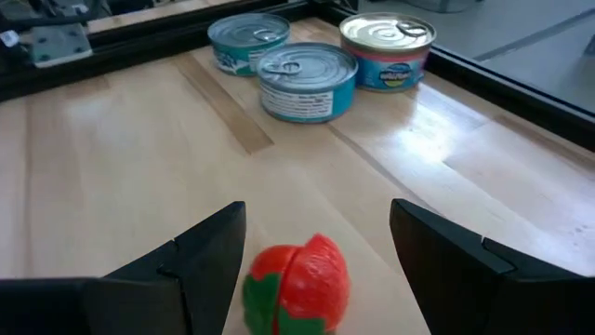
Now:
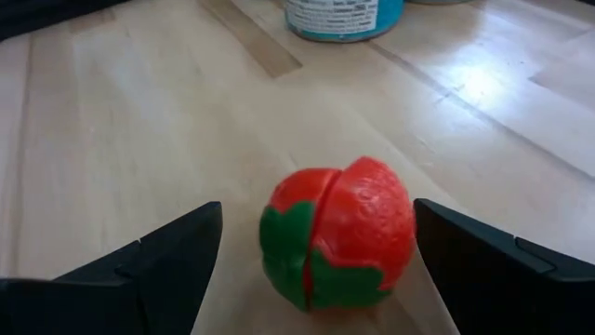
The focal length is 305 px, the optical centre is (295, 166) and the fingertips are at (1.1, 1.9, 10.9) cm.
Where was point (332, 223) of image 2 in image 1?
[292, 288]
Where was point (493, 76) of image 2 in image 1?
[417, 158]
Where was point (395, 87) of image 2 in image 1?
[345, 165]
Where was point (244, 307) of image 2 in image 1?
out of view
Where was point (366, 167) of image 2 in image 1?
[317, 246]
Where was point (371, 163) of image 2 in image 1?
[321, 241]
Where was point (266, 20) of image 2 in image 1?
[244, 99]
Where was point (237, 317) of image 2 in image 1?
out of view
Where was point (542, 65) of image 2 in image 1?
[452, 150]
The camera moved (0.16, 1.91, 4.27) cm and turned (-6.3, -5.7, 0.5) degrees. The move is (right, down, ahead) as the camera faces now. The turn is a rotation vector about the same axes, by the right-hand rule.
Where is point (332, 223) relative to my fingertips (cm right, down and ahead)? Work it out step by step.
In image 1: (292, 288)
Lens distortion: small
Without the rotation = (292, 288) rotated by (6.3, 5.7, -0.5) degrees = (323, 251)
Disparity in y = 251 - 223 = 28 px
Pixels from centre = 251 - 166 = 85 px
Depth = (focal length × move down - pixels from centre × move ahead) / disparity = (305 × 1.91 - 85 × 4.27) / 28 = (582.55 - 362.95) / 28 = 219.6 / 28 = 7.8 cm
Right of the camera = (x - centre x) × depth / focal length = (332 - 295) × 7.8 / 305 = 0.9 cm
Down from the camera = (y - centre y) × depth / focal length = (223 - 166) × 7.8 / 305 = 1.5 cm
From the fingertips = (right, down, depth) - fingertips = (0.9, 1.5, 7.8) - (1.1, 1.9, 10.9) = (-0.2, -0.4, -3.1) cm
Is that point where the fingertips would close? maybe
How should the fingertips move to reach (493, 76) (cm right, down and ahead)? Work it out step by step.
In image 1: (417, 158)
Lens distortion: small
Without the rotation = (417, 158) rotated by (6.3, 5.7, -0.5) degrees = (455, 122)
Disparity in y = 122 - 76 = 46 px
Pixels from centre = 122 - 166 = -44 px
Depth = (focal length × move down - pixels from centre × move ahead) / disparity = (305 × 1.91 - (-44) × 4.27) / 46 = (582.55 - (-187.88)) / 46 = 770.43 / 46 = 16.7 cm
Right of the camera = (x - centre x) × depth / focal length = (493 - 295) × 16.7 / 305 = 10.8 cm
Down from the camera = (y - centre y) × depth / focal length = (76 - 166) × 16.7 / 305 = -4.9 cm
From the fingertips = (right, down, depth) - fingertips = (10.8, -4.9, 16.7) - (1.1, 1.9, 10.9) = (9.7, -6.8, 5.8) cm
Is that point where the fingertips would close? no
